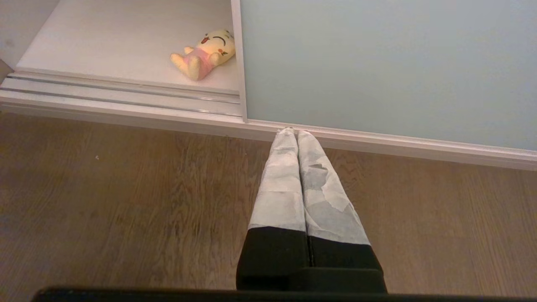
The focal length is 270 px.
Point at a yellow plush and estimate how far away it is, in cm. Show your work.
Position in the image: (213, 50)
Edge pixels: (198, 42), (213, 67)
Apparent span = √((213 − 198)² + (67 − 42)²) = 29 px
Actual span ≈ 7.5 cm
Depth = focal length × actual span ÷ apparent span = 270 × 7.5 ÷ 29 = 69.8 cm
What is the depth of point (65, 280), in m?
0.59
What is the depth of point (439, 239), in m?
0.68
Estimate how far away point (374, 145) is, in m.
0.73
